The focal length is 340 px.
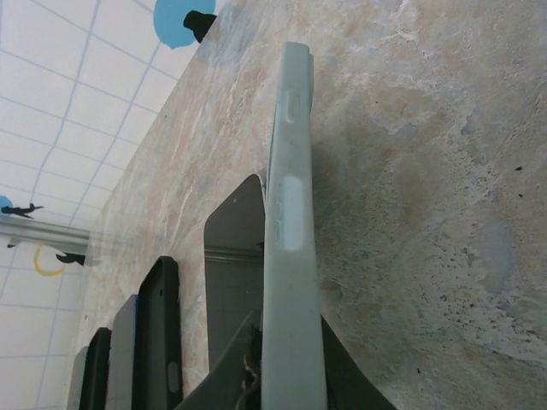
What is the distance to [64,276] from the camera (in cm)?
70.2

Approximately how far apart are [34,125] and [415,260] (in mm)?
567

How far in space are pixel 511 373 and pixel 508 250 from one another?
32 millimetres

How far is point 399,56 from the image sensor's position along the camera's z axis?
0.467 ft

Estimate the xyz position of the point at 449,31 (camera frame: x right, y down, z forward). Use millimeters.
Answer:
(66, -66, 125)

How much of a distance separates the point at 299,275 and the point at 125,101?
1.586 ft

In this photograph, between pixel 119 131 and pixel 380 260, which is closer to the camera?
pixel 380 260

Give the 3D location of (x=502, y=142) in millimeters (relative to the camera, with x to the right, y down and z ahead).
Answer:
(69, -19, 101)

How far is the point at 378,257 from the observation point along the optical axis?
4.97 inches

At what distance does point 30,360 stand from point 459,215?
2.492 ft

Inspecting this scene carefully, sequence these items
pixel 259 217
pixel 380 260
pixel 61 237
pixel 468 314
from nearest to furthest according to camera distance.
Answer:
pixel 468 314, pixel 380 260, pixel 259 217, pixel 61 237

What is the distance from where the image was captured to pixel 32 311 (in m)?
0.64

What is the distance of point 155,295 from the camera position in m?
0.29

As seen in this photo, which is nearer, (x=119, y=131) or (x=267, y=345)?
(x=267, y=345)

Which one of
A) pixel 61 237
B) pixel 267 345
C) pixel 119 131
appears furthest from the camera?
pixel 61 237

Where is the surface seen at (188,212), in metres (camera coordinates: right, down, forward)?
(-0.076, 0.006, 0.290)

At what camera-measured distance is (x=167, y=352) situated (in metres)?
0.23

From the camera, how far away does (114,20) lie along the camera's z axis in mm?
376

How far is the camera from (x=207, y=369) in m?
0.20

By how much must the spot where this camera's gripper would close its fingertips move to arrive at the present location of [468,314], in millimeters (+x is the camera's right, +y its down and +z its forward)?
(54, -3, 2)

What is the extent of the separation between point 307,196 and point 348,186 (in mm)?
70

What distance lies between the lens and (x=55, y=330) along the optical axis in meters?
0.64

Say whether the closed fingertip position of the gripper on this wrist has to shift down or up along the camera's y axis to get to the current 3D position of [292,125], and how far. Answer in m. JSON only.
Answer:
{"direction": "up", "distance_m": 0.058}

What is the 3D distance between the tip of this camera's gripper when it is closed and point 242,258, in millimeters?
87

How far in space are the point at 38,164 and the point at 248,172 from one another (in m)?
0.51

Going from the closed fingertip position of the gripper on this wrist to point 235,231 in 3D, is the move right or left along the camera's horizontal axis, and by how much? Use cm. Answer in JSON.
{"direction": "left", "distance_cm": 2.6}

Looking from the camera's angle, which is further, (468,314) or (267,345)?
(468,314)
